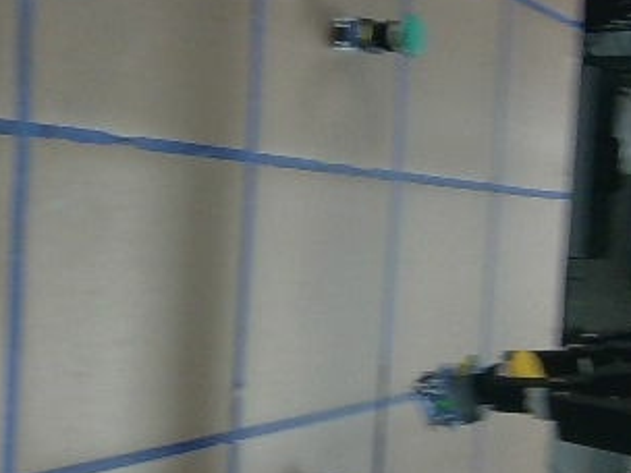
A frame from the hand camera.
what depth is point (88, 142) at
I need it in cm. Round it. 67 centimetres
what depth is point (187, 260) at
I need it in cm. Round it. 76 centimetres
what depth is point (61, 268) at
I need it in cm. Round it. 66 centimetres
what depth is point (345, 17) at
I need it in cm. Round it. 91 centimetres
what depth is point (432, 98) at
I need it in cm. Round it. 106 centimetres
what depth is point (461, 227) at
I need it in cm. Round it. 114 centimetres
